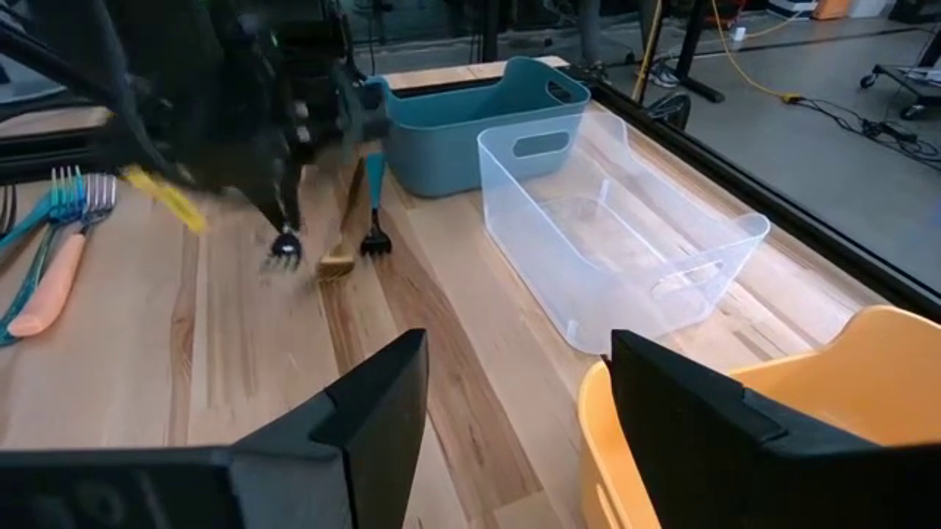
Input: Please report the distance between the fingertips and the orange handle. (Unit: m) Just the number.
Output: 0.375
